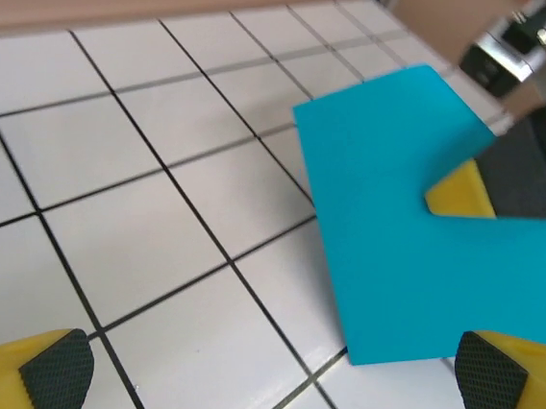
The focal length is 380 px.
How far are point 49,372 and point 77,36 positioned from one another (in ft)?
1.31

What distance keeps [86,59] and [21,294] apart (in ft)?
0.80

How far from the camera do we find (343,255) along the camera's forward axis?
26.8 cm

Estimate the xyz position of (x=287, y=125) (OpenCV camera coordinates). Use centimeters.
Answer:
(1.6, -8.3, 39.8)

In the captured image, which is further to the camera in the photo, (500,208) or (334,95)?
(334,95)

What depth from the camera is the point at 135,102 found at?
35.3 cm

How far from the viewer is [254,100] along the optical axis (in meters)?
0.41

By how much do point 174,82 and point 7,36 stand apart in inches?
6.19

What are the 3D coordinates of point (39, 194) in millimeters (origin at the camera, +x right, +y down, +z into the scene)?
(-170, -7, 273)

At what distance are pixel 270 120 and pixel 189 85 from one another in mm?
90

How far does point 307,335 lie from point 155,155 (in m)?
0.19

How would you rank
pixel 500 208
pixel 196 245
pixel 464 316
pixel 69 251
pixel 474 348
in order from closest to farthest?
pixel 474 348, pixel 500 208, pixel 464 316, pixel 69 251, pixel 196 245

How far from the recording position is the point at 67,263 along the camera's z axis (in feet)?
0.82

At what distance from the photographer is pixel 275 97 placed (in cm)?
41.9

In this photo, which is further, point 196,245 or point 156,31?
point 156,31

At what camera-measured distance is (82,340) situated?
0.09 meters

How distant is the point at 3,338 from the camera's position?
0.21 m

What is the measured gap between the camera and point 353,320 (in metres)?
0.27

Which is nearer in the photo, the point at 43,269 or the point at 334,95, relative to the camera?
the point at 43,269

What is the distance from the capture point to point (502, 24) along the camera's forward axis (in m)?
0.23

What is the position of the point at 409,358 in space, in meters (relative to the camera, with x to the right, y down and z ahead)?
(0.089, 0.101, 0.248)

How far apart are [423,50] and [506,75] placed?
0.41m

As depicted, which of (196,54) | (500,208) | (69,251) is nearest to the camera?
(500,208)
